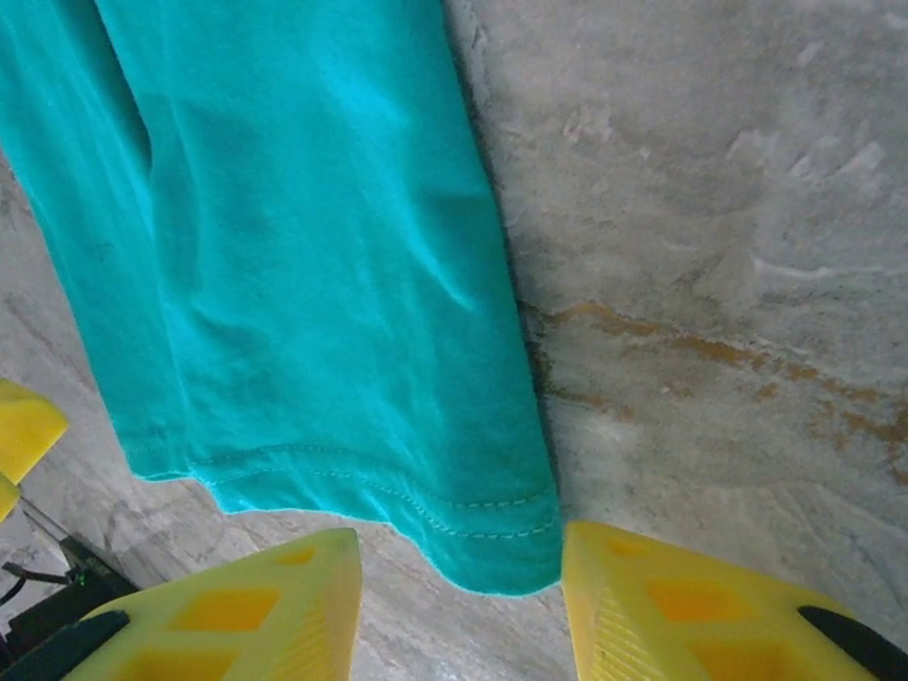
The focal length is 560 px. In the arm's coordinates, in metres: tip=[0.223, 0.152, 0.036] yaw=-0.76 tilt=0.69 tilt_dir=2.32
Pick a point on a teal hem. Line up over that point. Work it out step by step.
Teal hem: pixel (468, 531)
Spot straight below the gripper: (505, 510)
Gap right in the picture ≈ -0.006 m
Gap up in the picture ≈ -0.006 m
Picture right, in the arm's axes = (cos(yaw), sin(yaw)) = (cos(-0.76), sin(-0.76)) = (0.725, -0.689)
Picture up, in the arm's axes = (-sin(yaw), cos(yaw)) = (0.689, 0.725)
Move = gap right × picture right + gap up × picture up = -0.006 × (0.725, -0.689) + (-0.006) × (0.689, 0.725) = (-0.008, 0.000) m
Target = tip + move = (0.223, 0.152) + (-0.008, 0.000) = (0.215, 0.152) m
Length of the move = √((-0.008)² + 0.000²) = 0.008 m
Lined up before the move (within 0.02 m)? 0.008 < 0.02, so yes
